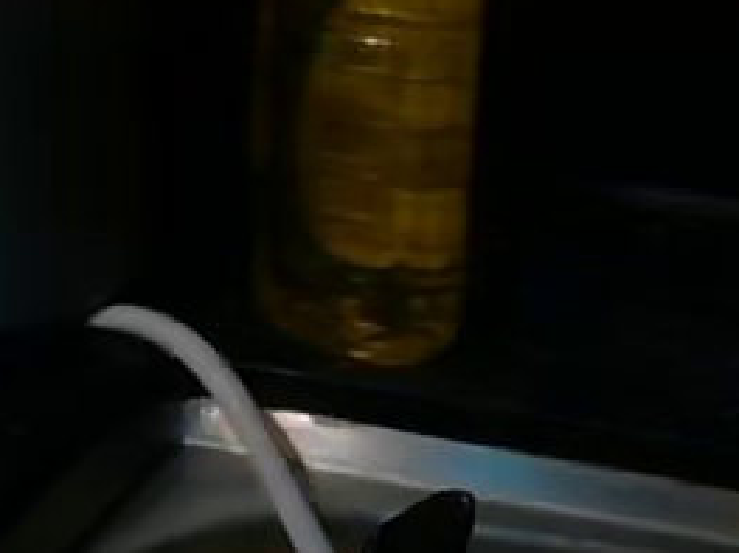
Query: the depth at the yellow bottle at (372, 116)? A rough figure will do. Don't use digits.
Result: three hundred ninety-five millimetres
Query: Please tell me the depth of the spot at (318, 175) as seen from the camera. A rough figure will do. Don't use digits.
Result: four hundred eleven millimetres
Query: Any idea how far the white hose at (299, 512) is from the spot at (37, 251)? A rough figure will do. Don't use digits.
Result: one hundred twenty-eight millimetres
